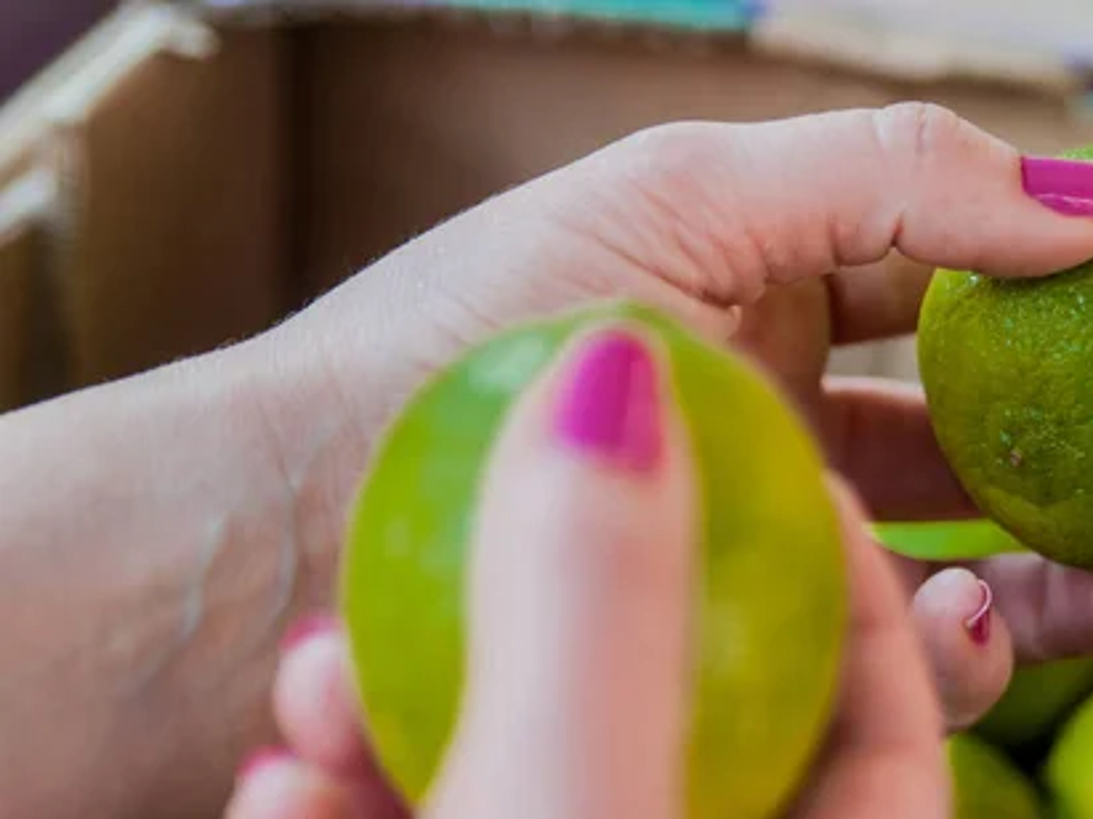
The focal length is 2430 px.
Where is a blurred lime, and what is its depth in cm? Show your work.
Position in the image: (737, 570)
Endpoints: (360, 495), (839, 639)
Apparent size = √((839 − 360)² + (639 − 495)²) = 500 px
Real size ≈ 5.5 cm
Depth = focal length × real size ÷ apparent size = 2430 × 5.5 ÷ 500 = 26.7 cm
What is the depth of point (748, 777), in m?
0.269
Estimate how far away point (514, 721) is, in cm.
23.7
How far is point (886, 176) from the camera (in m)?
0.384
